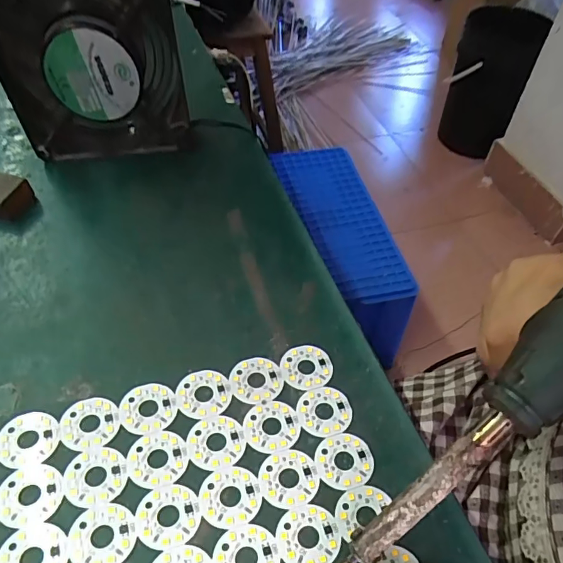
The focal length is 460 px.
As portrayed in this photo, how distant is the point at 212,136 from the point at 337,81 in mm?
1904

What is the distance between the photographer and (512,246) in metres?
1.507

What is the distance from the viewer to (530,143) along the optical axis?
5.002 ft

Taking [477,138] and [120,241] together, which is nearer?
[120,241]

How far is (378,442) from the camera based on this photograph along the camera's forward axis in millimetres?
242

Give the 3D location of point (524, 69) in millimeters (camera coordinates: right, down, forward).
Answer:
(749, -628, 1528)

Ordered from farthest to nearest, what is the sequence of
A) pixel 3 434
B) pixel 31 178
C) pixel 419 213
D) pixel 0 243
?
1. pixel 419 213
2. pixel 31 178
3. pixel 0 243
4. pixel 3 434

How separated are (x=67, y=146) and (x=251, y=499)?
1.032 ft

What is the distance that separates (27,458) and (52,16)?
0.919 feet

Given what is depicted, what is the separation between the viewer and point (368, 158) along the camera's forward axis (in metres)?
1.883

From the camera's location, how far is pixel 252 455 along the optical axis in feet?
0.769

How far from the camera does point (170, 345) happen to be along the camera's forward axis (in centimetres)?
28.5

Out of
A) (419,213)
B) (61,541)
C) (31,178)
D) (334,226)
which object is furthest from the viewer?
(419,213)

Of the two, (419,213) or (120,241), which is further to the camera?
(419,213)

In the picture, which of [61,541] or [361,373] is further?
[361,373]

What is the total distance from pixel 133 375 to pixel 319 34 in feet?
7.964

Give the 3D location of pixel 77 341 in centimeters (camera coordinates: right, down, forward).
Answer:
(-12.1, 3.8, 28.3)

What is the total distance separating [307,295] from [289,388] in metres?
0.073

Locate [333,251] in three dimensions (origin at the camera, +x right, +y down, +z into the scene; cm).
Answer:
(11.8, -5.5, 104.5)

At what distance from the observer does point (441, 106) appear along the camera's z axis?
1.873 metres

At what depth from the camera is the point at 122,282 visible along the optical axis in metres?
0.321

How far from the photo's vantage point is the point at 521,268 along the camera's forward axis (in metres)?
0.243

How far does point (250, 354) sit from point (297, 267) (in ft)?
0.261
